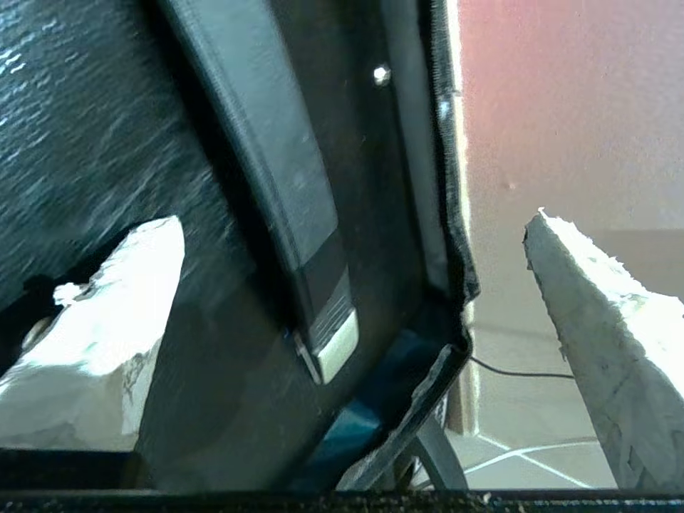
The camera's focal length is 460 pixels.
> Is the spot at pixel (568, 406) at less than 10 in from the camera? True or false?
False
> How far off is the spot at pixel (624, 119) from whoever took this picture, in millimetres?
~352 mm
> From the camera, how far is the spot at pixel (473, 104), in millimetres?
~420 mm
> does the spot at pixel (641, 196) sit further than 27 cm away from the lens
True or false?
True
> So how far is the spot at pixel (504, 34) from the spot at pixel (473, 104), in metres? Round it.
~0.06 m
